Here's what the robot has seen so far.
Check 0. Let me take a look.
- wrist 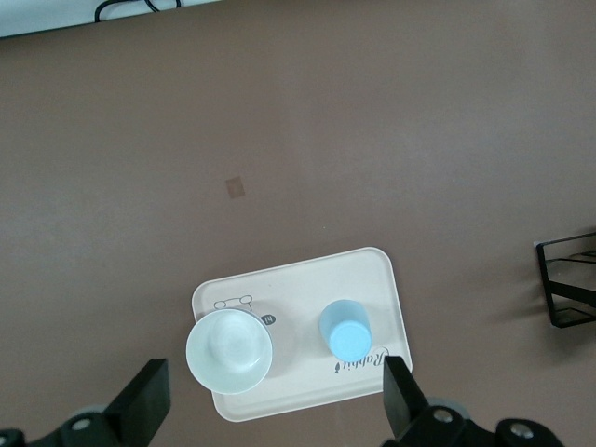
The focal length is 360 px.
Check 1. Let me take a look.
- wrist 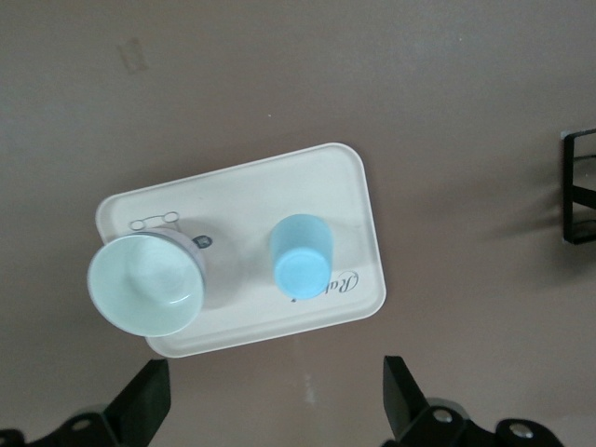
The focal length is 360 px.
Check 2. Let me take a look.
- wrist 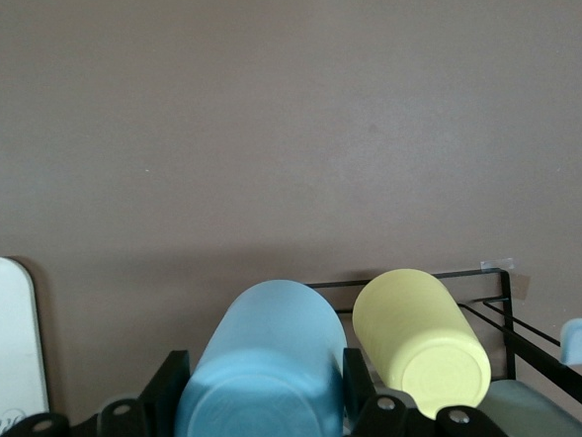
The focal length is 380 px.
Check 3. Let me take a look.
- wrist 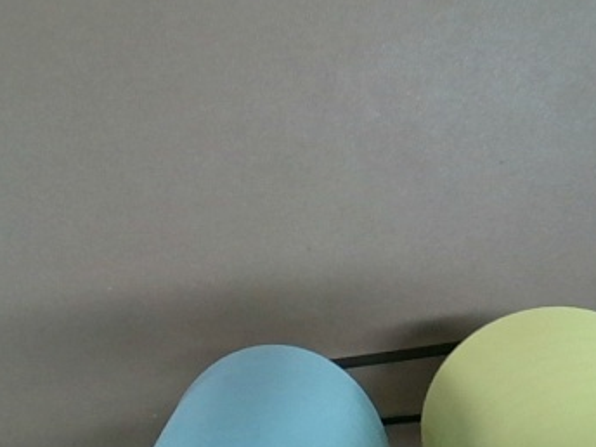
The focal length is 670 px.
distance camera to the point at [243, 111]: 28 centimetres.
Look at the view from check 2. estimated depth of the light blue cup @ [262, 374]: 13 centimetres.
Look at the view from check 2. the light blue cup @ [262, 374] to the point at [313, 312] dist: 6 centimetres.
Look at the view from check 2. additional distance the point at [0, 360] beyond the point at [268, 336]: 23 centimetres.
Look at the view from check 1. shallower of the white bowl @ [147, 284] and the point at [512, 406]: The white bowl @ [147, 284].
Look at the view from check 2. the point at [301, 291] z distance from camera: 20 centimetres.
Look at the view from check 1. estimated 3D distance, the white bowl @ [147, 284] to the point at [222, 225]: 11 centimetres.
